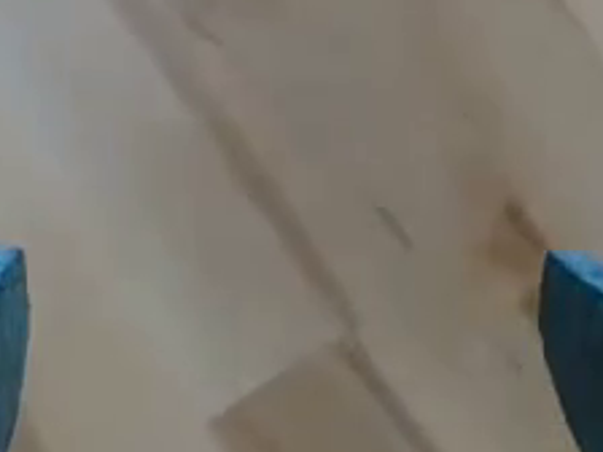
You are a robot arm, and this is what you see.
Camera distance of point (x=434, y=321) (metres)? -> 0.209 metres
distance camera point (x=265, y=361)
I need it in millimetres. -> 208 millimetres
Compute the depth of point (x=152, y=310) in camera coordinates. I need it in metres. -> 0.206 metres
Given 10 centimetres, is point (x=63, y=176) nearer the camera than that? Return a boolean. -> false
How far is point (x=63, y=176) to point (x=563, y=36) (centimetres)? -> 12.0 centimetres
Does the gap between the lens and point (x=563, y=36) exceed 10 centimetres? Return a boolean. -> true
